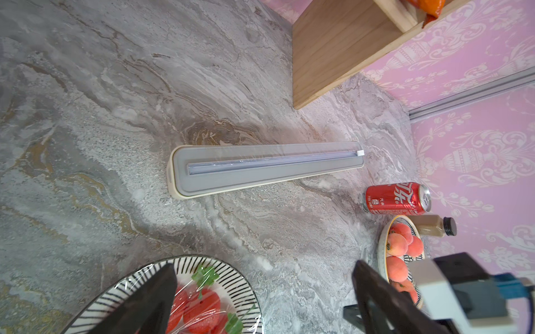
Relative to where the gripper currently aims, the plate at x=231, y=287 lies 4.3 cm left and 14.7 cm down.
The left/right gap between the gripper fingers and the red can measures 28.2 cm right.
In the pointing direction, the distance still to close between the jaws and the plate at x=231, y=287 is 8.3 cm.
